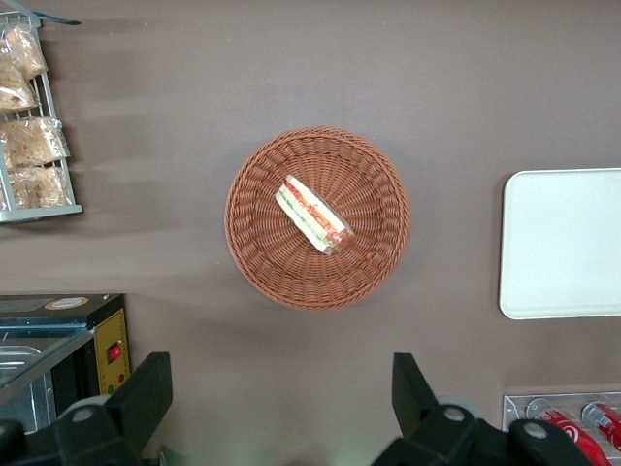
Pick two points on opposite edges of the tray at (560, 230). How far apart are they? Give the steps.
Real size ≈ 25.7 cm
Opposite edges: (560, 170), (560, 316)
Apparent size = 316 − 170 = 146 px
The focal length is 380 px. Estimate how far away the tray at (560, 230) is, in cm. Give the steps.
Depth = focal length × real size ÷ apparent size = 380 × 25.7 ÷ 146 = 66.9 cm
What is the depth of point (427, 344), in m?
0.672
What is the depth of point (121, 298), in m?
0.639
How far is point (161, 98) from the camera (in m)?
0.598
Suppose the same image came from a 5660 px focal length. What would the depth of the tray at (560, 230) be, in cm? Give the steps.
Depth = focal length × real size ÷ apparent size = 5660 × 25.7 ÷ 146 = 996.3 cm
